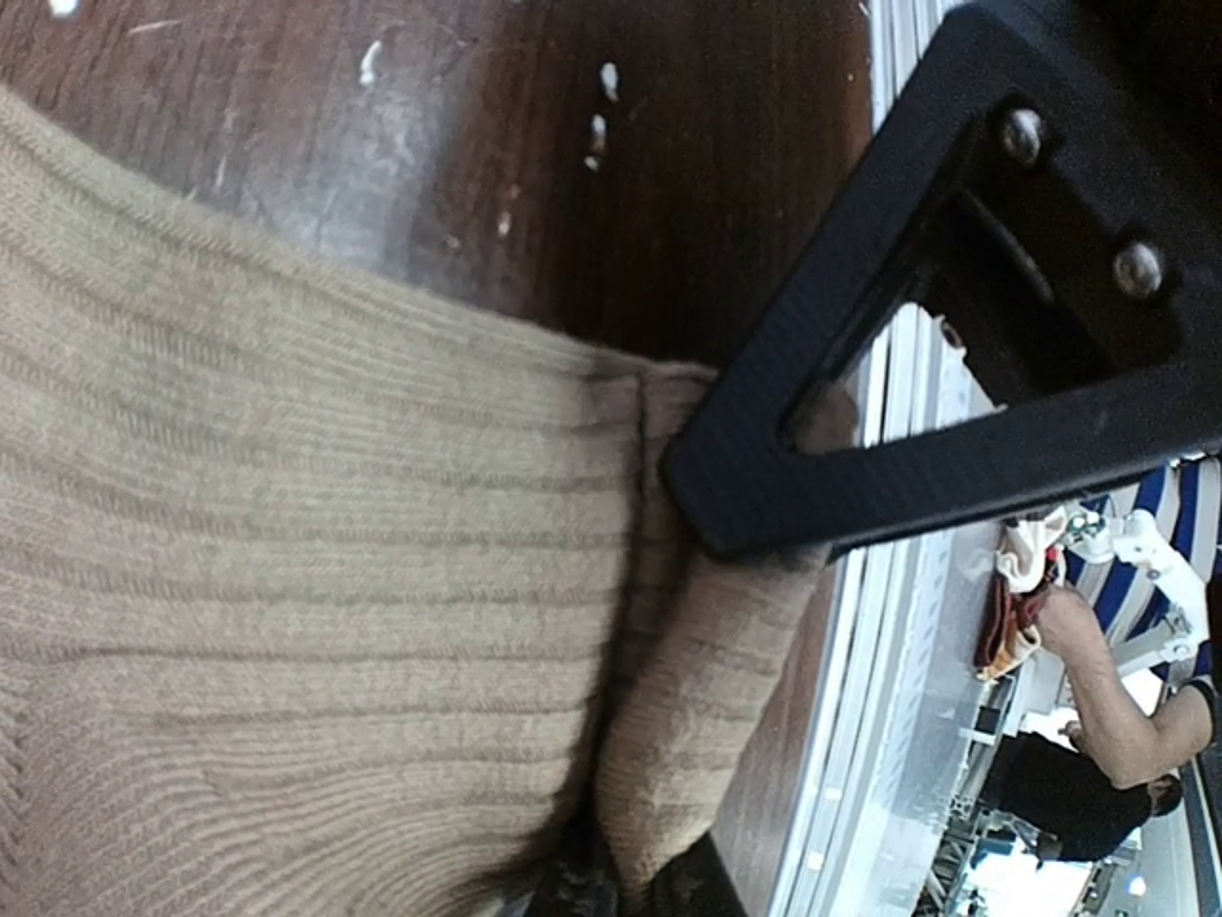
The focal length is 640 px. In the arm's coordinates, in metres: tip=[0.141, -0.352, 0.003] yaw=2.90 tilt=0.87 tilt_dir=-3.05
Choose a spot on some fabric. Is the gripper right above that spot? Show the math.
Fabric: pixel (350, 562)
Spot straight below the gripper: (634, 810)
Gap right in the picture: about -0.039 m
Gap up in the picture: about 0.051 m
Picture right, in the arm's axes = (cos(yaw), sin(yaw)) = (cos(2.90), sin(2.90)) = (-0.971, 0.239)
Picture up, in the arm's axes = (-sin(yaw), cos(yaw)) = (-0.239, -0.971)
Move = gap right * picture right + gap up * picture up = -0.039 * (-0.971, 0.239) + 0.051 * (-0.239, -0.971) = (0.026, -0.059) m
Target = tip + move = (0.141, -0.352) + (0.026, -0.059) = (0.167, -0.411) m
Distance to move = sqrt(0.026^2 + (-0.059)^2) = 0.064 m
Lined up (within 0.02 m)? 0.064 >= 0.02, so no
